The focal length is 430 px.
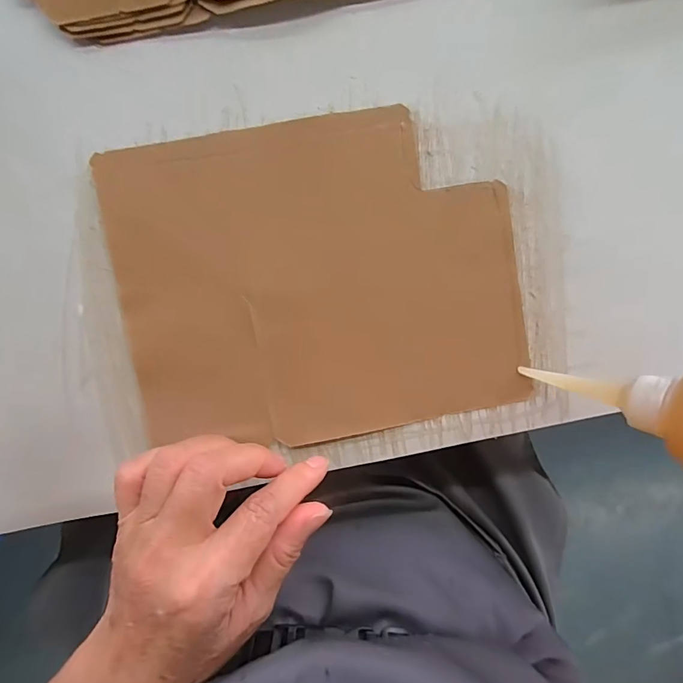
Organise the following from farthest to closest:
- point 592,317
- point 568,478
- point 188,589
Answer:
point 568,478 → point 592,317 → point 188,589

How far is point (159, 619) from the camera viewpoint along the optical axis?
0.178 m

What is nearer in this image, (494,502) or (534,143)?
(534,143)

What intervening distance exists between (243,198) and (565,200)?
0.657 ft

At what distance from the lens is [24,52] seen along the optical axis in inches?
9.30

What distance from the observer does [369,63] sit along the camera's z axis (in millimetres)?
254

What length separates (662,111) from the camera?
26.9 cm

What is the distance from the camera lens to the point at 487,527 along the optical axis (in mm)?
367

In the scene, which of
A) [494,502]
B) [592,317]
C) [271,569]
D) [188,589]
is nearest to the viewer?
[188,589]

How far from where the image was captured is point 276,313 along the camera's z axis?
262 millimetres

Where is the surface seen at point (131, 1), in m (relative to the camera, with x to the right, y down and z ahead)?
(-0.114, -0.184, 0.232)

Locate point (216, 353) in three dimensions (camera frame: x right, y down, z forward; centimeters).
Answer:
(-7.5, 0.7, 25.9)

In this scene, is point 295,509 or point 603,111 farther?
point 603,111

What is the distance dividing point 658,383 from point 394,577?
0.188m

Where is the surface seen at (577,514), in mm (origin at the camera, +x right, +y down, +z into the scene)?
(639, 468, 1165)

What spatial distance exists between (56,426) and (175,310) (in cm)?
10.0

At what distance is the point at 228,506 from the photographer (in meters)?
0.202

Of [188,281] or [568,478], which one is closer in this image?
[188,281]

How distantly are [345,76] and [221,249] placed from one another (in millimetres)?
126

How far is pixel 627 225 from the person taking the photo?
269 mm

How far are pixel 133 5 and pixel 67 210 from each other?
117 mm

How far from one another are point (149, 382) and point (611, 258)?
0.965 ft

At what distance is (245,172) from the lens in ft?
0.836
